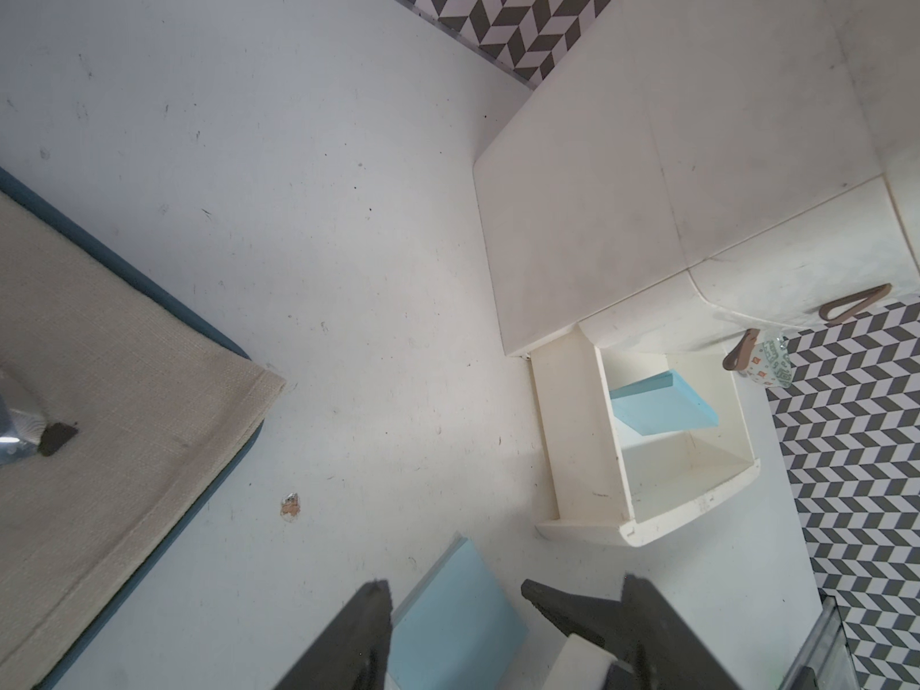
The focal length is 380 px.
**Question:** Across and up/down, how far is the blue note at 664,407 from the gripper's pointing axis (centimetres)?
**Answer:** 15.1 centimetres right, 9.1 centimetres down

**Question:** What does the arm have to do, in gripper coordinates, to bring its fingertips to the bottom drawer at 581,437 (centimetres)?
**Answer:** 6.5 centimetres right, 8.0 centimetres down, 17.0 centimetres forward

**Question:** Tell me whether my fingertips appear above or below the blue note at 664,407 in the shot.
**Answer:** below

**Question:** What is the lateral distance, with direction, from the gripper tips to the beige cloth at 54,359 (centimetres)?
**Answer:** 17.8 centimetres left

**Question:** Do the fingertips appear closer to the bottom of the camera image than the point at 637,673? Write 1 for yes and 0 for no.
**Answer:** 0

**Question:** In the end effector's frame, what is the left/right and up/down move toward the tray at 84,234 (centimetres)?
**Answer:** 18.0 centimetres left, 6.2 centimetres up

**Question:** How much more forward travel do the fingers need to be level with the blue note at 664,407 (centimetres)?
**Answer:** 22.8 centimetres

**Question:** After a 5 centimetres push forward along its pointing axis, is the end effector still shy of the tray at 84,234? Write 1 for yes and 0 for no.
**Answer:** 1

